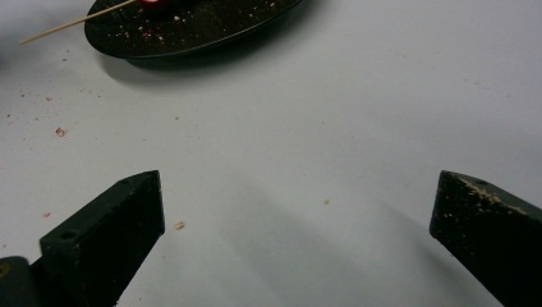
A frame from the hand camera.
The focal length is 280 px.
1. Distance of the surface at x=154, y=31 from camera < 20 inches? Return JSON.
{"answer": true}
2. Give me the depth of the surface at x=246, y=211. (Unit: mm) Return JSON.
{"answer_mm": 128}
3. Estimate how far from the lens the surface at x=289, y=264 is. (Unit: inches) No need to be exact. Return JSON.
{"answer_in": 4}
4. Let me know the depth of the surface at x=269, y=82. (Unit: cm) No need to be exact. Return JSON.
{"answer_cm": 18}
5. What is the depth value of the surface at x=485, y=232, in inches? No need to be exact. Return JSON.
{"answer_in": 3}
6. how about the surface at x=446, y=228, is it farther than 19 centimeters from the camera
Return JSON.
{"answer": false}
